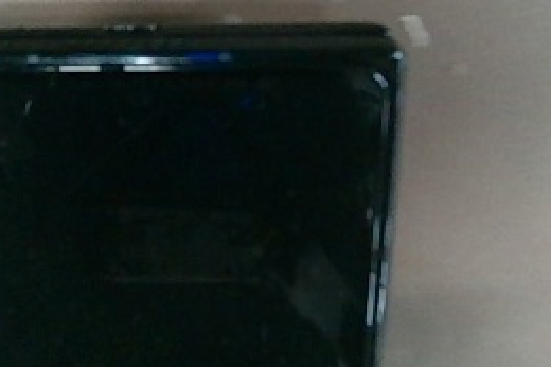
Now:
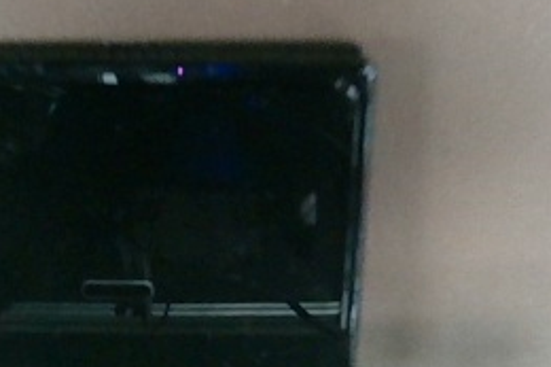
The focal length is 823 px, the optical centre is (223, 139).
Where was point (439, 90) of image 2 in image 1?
hidden
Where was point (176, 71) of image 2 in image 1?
moved
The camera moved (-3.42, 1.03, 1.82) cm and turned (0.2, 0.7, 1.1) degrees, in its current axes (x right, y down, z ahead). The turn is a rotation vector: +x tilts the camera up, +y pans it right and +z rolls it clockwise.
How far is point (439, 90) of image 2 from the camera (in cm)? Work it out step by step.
In image 1: hidden, so can't triangulate
Estimated depth ≈ 12.5 cm
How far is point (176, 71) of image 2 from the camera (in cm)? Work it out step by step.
In image 1: it moved, so can't triangulate
Estimated depth ≈ 11.2 cm
